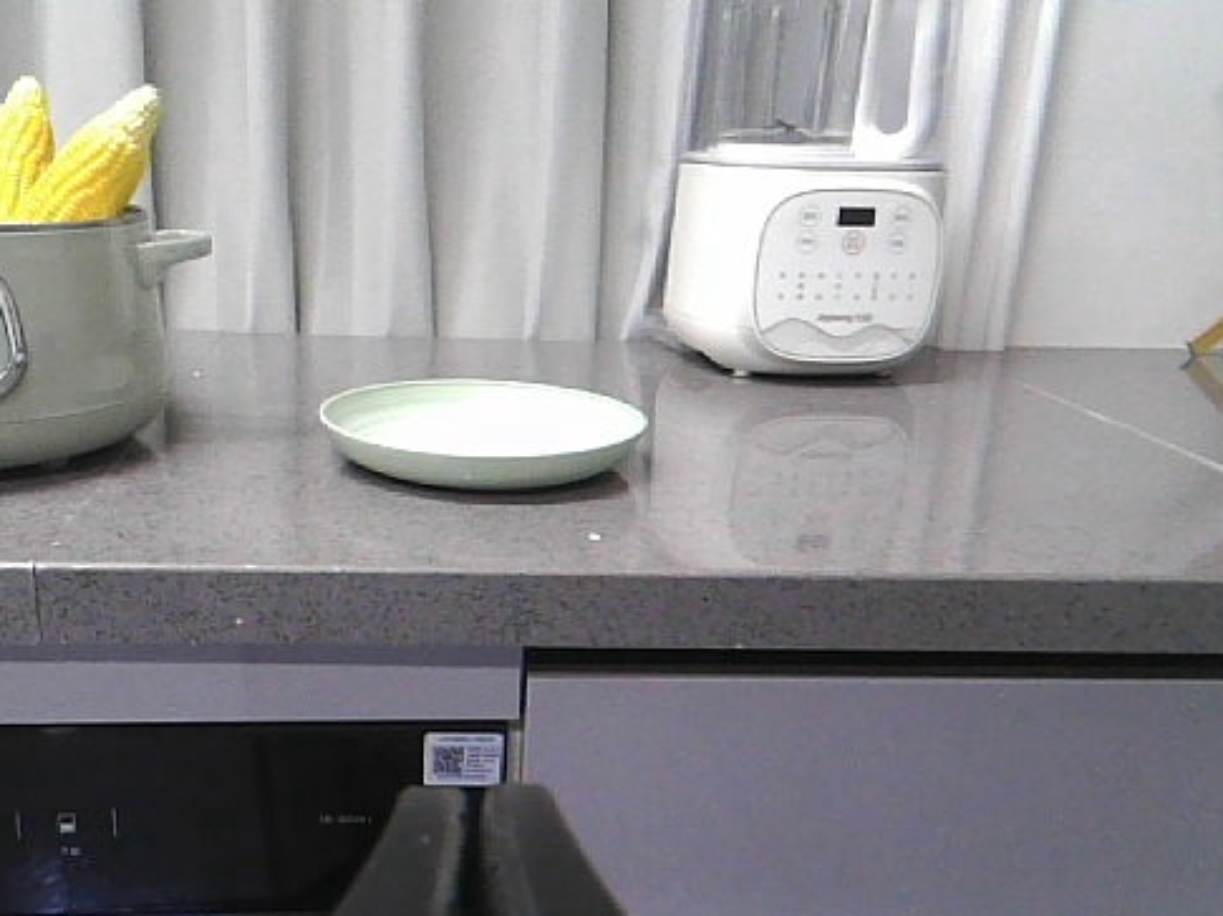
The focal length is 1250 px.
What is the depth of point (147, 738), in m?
0.610
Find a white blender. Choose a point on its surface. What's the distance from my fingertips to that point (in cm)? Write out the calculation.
Where the fingertips would meet: pixel (479, 881), depth ~ 12.0 cm
White blender: pixel (808, 233), depth ~ 95.0 cm
Forward = object depth - fingertip depth = 95.0 - 12.0 = 83.0 cm
Right of the fingertips ~ 25.0 cm
Down from the fingertips ~ -28.5 cm
Distance = sqrt(forward**2 + right**2 + down**2) = sqrt(83.0**2 + 25.0**2 + (-28.5)**2) = 91.2 cm
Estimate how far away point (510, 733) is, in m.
0.623
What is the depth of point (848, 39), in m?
0.975
